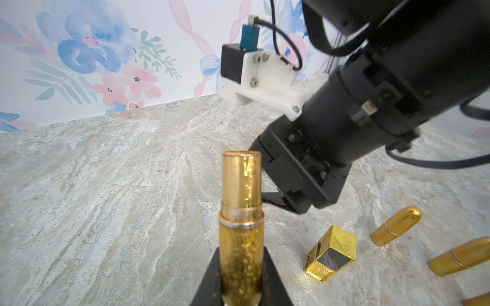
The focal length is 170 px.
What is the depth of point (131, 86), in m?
0.441
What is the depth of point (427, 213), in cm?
27.9
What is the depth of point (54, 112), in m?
0.395
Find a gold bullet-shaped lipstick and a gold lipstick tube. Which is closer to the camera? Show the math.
Gold bullet-shaped lipstick: pixel (405, 218), depth ≈ 20.0 cm
Gold lipstick tube: pixel (235, 238), depth ≈ 6.5 cm
Depths: 6.5 < 20.0
Closer: gold lipstick tube
